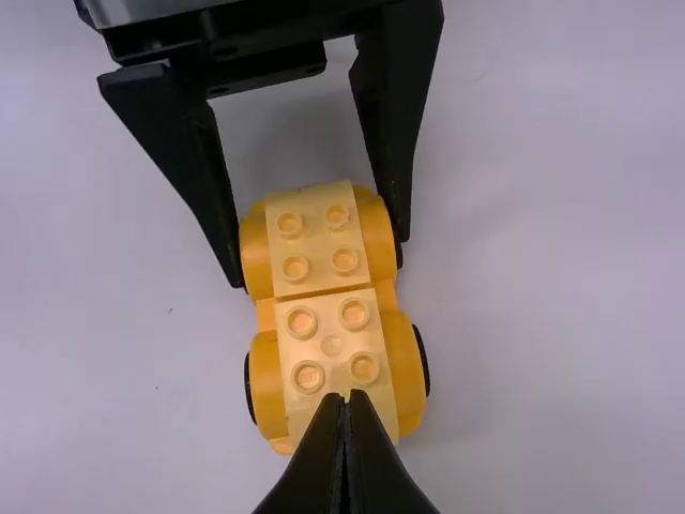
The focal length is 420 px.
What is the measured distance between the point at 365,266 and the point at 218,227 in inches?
1.98

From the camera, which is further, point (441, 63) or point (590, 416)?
point (441, 63)

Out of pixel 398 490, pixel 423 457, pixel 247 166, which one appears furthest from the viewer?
pixel 247 166

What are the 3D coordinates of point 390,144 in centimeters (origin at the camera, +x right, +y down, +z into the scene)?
(1.5, -3.8, 13.6)

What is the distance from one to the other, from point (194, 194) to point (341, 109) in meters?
0.102

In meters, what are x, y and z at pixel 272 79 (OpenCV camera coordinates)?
(-0.027, -0.069, 0.158)

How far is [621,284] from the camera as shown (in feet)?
0.555

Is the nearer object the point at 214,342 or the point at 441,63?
the point at 214,342

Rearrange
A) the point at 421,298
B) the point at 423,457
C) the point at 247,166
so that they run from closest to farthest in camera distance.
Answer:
the point at 423,457 < the point at 421,298 < the point at 247,166

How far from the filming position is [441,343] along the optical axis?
0.165m

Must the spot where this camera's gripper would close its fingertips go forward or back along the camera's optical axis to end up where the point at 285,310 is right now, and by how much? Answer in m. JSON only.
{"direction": "forward", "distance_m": 0.037}

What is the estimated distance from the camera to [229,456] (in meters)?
0.154

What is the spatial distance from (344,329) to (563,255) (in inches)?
4.15

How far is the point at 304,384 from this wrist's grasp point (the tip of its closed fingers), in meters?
0.032

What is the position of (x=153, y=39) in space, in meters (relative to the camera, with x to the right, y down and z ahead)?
(-0.052, -0.061, 0.115)

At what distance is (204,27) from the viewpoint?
0.112 metres

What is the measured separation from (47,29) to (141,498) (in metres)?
0.252

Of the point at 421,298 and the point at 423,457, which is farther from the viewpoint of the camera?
the point at 421,298

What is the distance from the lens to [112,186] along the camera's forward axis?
0.647 feet

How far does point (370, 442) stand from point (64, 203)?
19.4 centimetres

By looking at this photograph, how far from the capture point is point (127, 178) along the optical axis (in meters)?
0.198

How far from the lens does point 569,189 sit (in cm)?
18.5

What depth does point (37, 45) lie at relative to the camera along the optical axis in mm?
232

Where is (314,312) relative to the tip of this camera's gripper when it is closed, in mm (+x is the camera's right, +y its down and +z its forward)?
(-10, -19, 36)

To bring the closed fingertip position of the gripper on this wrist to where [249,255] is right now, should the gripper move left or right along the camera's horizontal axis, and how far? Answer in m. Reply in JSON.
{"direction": "left", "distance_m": 0.033}

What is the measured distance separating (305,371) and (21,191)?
173 mm

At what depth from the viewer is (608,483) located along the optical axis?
0.475ft
